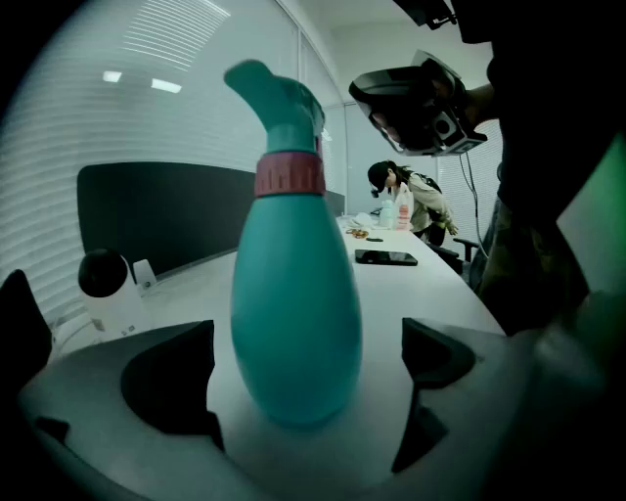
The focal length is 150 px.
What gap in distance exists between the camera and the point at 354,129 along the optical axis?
146.2cm

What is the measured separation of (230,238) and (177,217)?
16.1 cm

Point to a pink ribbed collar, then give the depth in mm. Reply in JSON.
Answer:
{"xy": [290, 174], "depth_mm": 72}

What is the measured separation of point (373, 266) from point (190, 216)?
1.427ft

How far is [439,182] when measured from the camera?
1231 mm

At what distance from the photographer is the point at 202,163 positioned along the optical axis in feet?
1.043

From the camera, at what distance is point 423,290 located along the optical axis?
205mm

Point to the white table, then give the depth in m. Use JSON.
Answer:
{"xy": [440, 294], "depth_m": 0.187}

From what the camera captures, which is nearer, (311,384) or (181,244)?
(311,384)

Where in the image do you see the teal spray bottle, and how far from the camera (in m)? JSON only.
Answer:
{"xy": [293, 323], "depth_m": 0.066}

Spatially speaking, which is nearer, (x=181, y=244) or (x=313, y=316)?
(x=313, y=316)

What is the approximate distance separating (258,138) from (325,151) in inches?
30.86

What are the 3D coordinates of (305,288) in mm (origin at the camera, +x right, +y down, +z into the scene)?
(-4, 17, 66)

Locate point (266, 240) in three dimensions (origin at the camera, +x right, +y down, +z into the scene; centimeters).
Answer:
(-2.3, -0.5, 6.9)

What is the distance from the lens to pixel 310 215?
73 mm

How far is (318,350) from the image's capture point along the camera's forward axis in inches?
2.54

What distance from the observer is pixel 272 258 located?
0.067 meters

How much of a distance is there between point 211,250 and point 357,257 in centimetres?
37.5

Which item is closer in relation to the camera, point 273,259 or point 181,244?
point 273,259

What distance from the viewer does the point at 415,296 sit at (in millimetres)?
194
